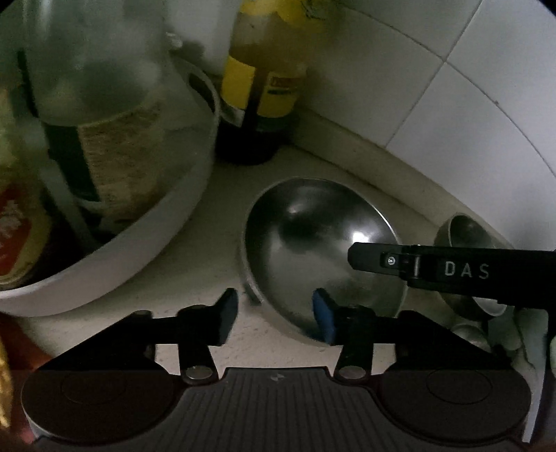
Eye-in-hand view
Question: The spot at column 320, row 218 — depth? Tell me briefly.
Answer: 187 mm, roughly.

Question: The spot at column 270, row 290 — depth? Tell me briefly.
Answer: 172 mm, roughly.

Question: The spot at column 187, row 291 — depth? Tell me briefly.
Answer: 168 mm, roughly.

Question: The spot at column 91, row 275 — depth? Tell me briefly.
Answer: 111 mm, roughly.

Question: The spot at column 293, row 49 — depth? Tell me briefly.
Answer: 150 mm, roughly.

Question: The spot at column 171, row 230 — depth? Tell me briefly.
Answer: 159 mm, roughly.

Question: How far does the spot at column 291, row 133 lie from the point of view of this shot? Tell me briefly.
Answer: The depth is 271 mm.

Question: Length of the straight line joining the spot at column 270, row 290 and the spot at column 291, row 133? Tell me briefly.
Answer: It's about 181 mm.

